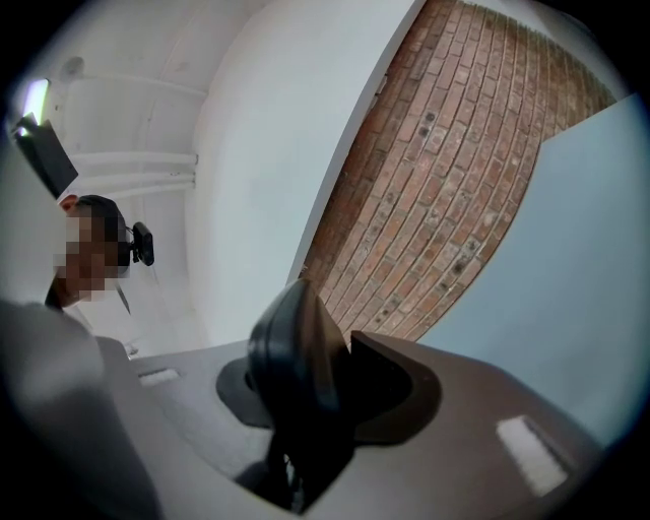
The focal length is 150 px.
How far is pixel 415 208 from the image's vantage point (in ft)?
1.641

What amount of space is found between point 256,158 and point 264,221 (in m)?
0.312

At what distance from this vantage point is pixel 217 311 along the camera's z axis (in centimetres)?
133.2

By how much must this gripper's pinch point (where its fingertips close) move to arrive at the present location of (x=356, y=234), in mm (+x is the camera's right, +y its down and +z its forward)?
(127, -139, 526)

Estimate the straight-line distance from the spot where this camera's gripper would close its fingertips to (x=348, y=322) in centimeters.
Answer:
72.2

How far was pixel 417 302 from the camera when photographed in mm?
565

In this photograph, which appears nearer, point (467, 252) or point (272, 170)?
point (467, 252)

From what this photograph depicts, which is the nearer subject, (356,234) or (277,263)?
(356,234)

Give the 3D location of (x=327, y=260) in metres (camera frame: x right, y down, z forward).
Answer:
(-0.002, 0.027, 0.730)

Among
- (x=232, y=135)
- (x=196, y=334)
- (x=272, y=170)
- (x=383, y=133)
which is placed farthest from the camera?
(x=196, y=334)

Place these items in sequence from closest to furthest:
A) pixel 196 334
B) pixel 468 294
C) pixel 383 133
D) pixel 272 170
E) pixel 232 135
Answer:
1. pixel 468 294
2. pixel 383 133
3. pixel 272 170
4. pixel 232 135
5. pixel 196 334

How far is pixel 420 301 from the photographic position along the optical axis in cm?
55.8

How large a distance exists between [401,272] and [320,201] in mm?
422

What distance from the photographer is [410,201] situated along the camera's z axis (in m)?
0.503

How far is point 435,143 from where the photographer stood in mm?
407

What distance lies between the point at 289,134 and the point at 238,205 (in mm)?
471

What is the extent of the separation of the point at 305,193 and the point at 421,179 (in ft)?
1.401

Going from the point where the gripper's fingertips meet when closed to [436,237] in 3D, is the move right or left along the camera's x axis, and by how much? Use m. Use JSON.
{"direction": "right", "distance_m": 0.394}

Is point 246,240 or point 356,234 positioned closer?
point 356,234

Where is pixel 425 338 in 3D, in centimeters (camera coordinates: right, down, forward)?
(41.2, 35.7, 54.6)

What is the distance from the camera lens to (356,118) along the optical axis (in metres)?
0.432

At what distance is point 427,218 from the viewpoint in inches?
19.25

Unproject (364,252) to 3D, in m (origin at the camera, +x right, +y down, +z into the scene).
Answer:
(0.151, -0.010, 0.636)

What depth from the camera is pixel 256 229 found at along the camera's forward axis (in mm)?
724

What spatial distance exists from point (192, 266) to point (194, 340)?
6.401 ft

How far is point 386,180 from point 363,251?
0.969ft

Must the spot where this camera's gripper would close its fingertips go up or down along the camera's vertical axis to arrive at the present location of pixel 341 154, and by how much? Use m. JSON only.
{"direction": "up", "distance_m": 0.416}
